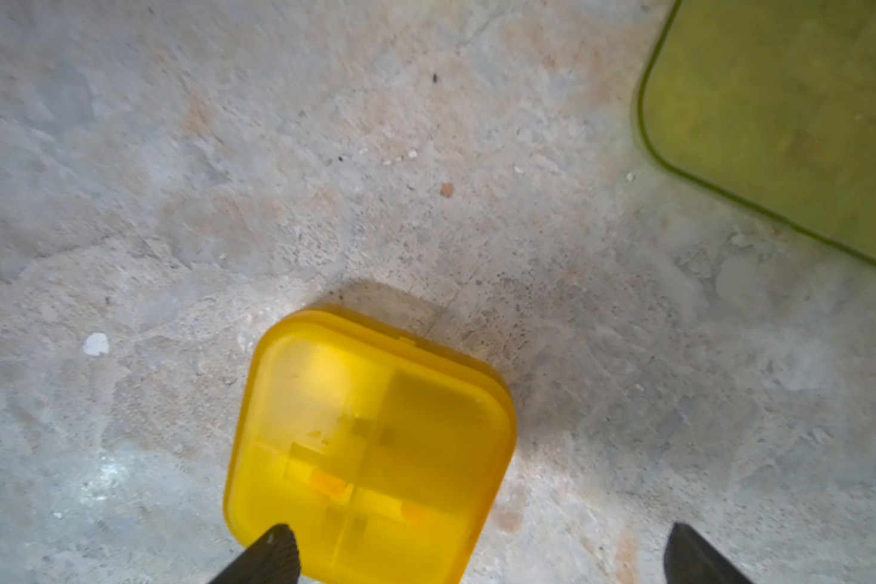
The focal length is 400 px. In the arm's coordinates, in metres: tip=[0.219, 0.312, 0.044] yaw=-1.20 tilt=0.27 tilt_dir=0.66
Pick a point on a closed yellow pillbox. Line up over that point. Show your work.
Closed yellow pillbox: at (369, 459)
Spot straight below the gripper: (479, 508)
Error right in the image ≈ -0.029 m
Error up in the image ≈ 0.011 m
Image right, in the arm's axes = (cos(yaw), sin(yaw)) = (cos(-1.20), sin(-1.20)) = (0.362, -0.932)
Image up, in the arm's axes = (-sin(yaw), cos(yaw)) = (0.932, 0.362)
Move = error right × image right + error up × image up = -0.029 × (0.362, -0.932) + 0.011 × (0.932, 0.362) = (0.000, 0.031) m
Target = tip + move = (0.219, 0.312) + (0.000, 0.031) = (0.219, 0.343) m
Length of the move = √(0.000² + 0.031²) = 0.031 m
Lined up already (within 0.02 m)? 0.031 ≥ 0.02, so no
